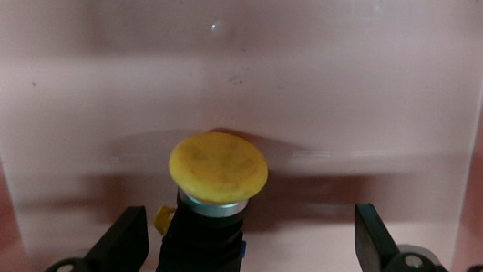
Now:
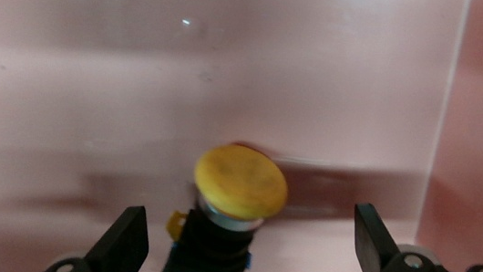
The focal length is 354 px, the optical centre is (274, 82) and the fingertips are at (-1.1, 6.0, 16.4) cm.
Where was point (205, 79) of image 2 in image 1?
[236, 82]
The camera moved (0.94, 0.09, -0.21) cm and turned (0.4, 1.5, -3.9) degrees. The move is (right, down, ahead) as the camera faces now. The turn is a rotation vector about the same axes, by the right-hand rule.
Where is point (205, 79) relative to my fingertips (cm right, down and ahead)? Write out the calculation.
In image 1: (236, 82)
Lens distortion: small
Without the rotation = (236, 82) rotated by (-0.4, -1.5, 3.9) degrees = (227, 82)
Parallax in x = 227 - 205 = 22 px
Pixels from centre = 227 - 274 = -47 px
Depth = (focal length * move right - pixels from centre * move ahead) / parallax = (354 * 0.94 - (-47) * (-0.21)) / 22 = (332.76 - 9.87) / 22 = 322.89 / 22 = 14.7 cm
Right of the camera = (x - centre x) * depth / focal length = (205 - 274) * 14.7 / 354 = -2.9 cm
Down from the camera = (y - centre y) * depth / focal length = (79 - 82) * 14.7 / 354 = -0.1 cm
Offset = (right, down, depth) - fingertips = (-2.9, -0.1, 14.7) - (-1.1, 6.0, 16.4) = (-1.8, -6.1, -1.7) cm
Is that point where the fingertips would close? no
